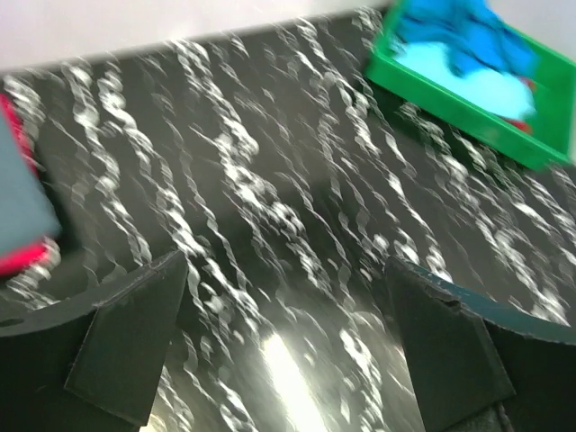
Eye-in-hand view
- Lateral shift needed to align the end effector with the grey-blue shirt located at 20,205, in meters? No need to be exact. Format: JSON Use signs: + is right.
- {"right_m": -0.28}
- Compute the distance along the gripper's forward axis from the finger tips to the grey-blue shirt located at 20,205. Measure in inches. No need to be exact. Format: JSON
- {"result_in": 6}
